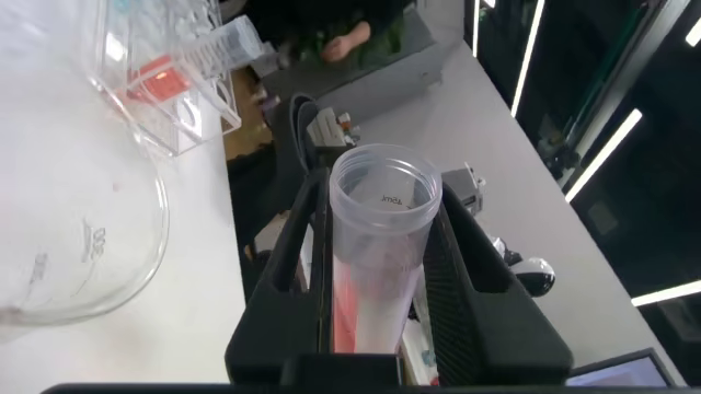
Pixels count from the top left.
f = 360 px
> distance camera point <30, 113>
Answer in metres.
About 0.203 m.
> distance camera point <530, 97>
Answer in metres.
About 4.045 m.
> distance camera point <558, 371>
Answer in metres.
About 0.073 m.
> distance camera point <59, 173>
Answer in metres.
About 0.206 m.
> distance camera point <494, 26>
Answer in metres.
About 4.365 m.
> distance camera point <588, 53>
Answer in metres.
About 3.446 m.
